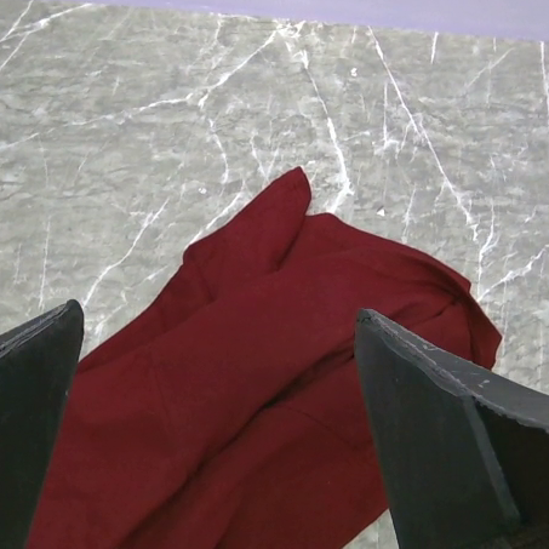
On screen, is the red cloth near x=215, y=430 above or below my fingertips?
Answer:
below
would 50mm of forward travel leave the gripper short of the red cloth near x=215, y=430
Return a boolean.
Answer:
false
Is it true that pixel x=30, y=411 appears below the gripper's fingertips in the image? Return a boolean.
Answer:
true
